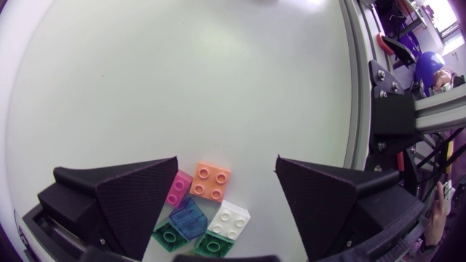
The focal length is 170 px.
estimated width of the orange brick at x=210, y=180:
0.031 m
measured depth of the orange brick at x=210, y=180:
0.140 m
